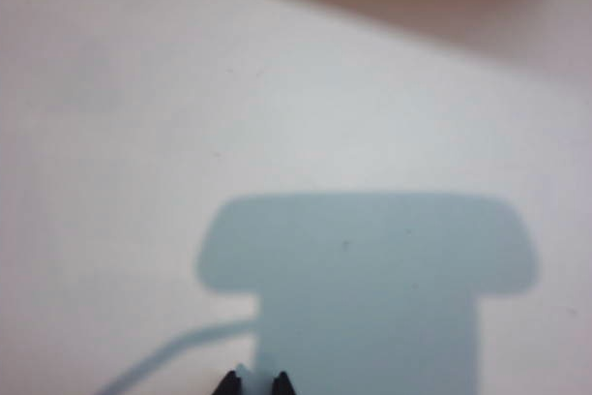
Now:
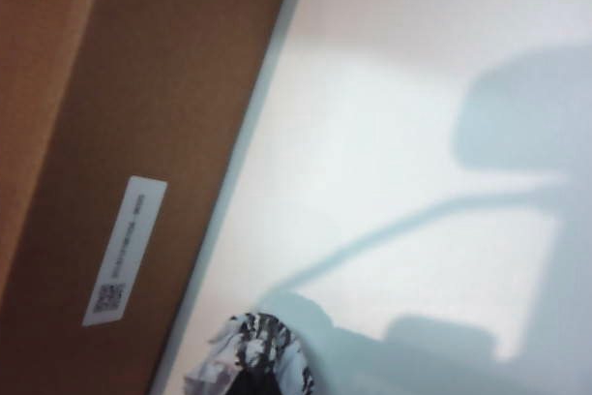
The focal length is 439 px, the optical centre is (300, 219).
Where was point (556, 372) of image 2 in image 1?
out of view
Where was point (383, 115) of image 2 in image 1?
out of view
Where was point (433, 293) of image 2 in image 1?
out of view
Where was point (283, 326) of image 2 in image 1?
out of view
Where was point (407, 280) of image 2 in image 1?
out of view
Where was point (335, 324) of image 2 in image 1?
out of view
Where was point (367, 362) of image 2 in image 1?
out of view
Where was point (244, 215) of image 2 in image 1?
out of view
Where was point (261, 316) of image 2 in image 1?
out of view
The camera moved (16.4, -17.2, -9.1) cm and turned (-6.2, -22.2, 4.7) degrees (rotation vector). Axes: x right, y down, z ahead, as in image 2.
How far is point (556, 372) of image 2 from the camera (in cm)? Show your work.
Match in image 1: out of view, so can't triangulate
Depth: about 10.2 cm
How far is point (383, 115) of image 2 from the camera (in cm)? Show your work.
Match in image 1: out of view, so can't triangulate
Depth: about 12.5 cm
